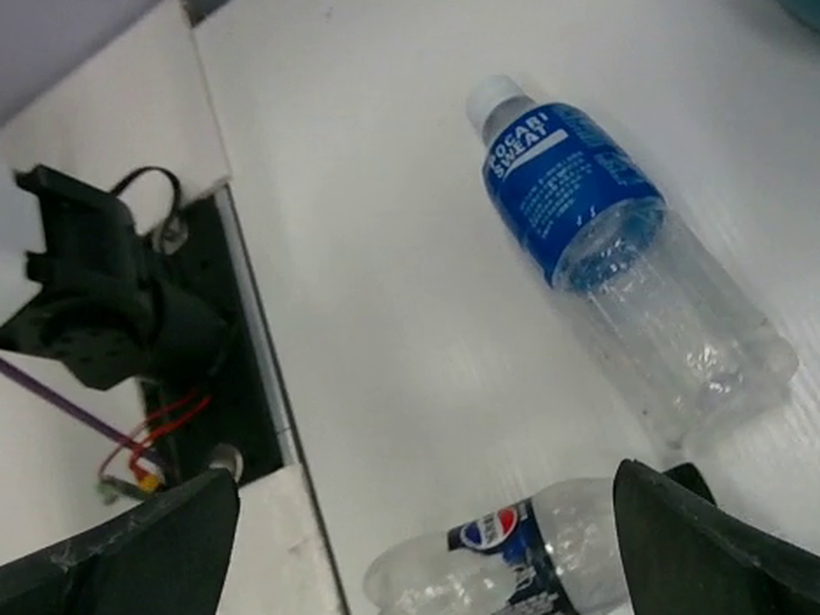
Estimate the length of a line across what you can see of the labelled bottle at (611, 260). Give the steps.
True size ≈ 21.4 cm
Endpoints: (470, 94), (746, 418)
Size in the image = √((746 − 470)² + (418 − 94)²) = 426 px
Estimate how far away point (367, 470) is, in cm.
38.8
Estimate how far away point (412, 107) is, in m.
0.42
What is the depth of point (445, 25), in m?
0.43
